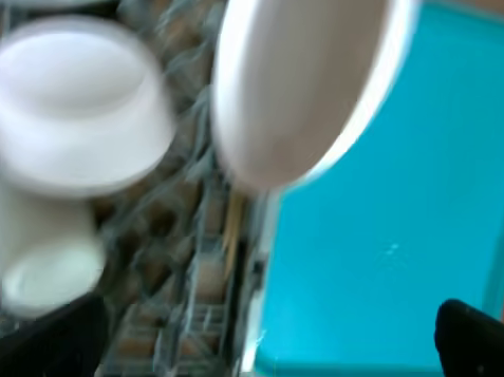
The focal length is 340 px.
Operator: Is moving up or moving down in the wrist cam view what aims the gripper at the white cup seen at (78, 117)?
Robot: up
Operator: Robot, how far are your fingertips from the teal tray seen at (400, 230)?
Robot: 32 centimeters
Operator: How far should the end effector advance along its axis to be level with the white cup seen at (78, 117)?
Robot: 12 centimeters
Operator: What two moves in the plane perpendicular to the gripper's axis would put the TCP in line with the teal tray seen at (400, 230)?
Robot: right: 14 centimeters, then down: 13 centimeters
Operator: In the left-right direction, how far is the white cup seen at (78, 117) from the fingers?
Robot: left: 11 centimeters
